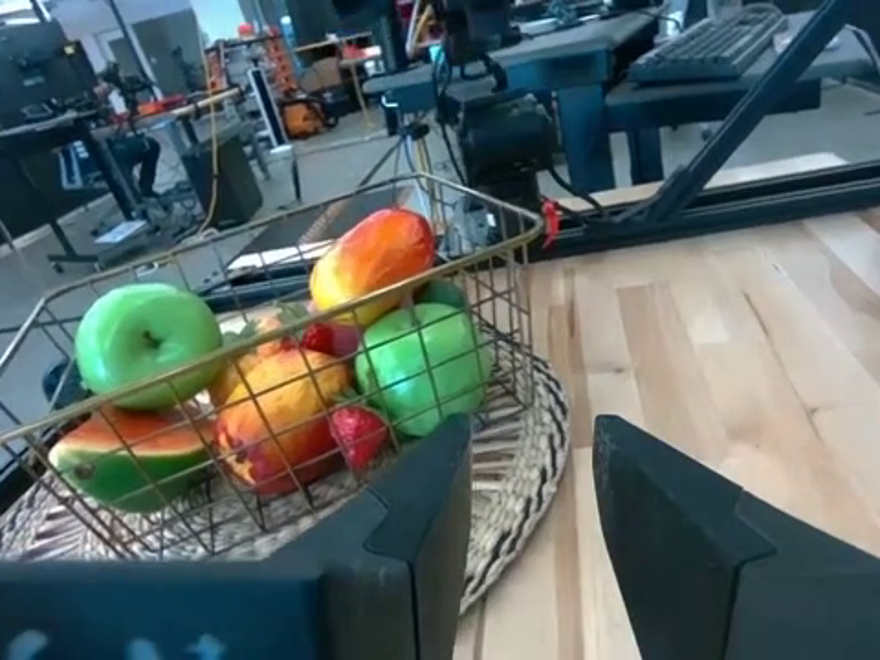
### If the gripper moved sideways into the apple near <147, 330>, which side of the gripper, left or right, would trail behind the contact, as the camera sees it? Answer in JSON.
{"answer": "right"}

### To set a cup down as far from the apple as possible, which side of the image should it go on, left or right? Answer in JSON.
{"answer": "right"}

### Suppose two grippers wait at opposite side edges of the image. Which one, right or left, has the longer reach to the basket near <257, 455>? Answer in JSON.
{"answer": "right"}

